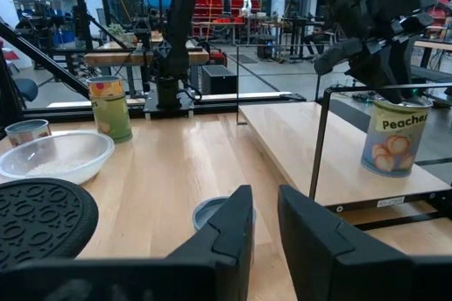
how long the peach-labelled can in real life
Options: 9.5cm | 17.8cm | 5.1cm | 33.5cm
9.5cm
